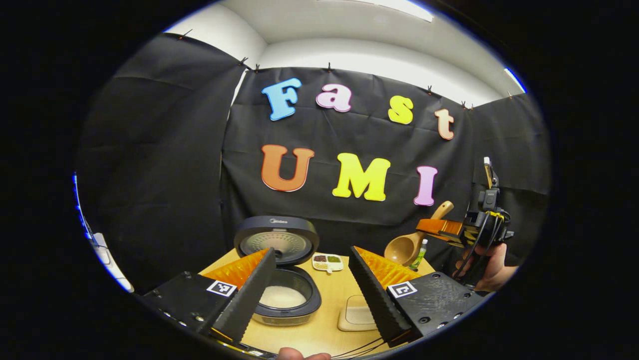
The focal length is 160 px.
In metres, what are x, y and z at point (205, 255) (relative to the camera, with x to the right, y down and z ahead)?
(-0.729, 0.533, 0.741)

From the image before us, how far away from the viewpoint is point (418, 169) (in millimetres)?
839

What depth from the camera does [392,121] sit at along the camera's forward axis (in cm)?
84.6

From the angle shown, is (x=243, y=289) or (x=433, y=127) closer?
(x=243, y=289)

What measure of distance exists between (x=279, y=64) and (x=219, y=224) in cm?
135.4

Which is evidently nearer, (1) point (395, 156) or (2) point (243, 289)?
(2) point (243, 289)

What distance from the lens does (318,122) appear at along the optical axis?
88.0 centimetres

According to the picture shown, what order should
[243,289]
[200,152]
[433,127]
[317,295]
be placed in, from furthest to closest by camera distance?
1. [433,127]
2. [200,152]
3. [317,295]
4. [243,289]

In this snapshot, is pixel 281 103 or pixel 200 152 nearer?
pixel 200 152

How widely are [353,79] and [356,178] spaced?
0.75m

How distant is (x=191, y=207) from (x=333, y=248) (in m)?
0.89

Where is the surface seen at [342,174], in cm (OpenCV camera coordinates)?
(13.7, -5.2, 90.0)

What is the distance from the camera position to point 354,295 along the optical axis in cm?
45.9

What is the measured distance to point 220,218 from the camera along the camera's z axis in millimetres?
887

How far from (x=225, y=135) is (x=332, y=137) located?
67.5 centimetres

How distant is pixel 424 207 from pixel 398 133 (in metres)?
0.55

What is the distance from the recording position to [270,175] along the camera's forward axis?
0.90 m

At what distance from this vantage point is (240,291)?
0.209ft

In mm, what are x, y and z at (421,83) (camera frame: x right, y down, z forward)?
(795, -872, 795)

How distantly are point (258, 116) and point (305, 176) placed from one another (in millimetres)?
524

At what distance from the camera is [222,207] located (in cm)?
90.1

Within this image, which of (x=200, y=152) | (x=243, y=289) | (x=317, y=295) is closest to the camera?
(x=243, y=289)

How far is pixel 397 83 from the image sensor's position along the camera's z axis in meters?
0.81
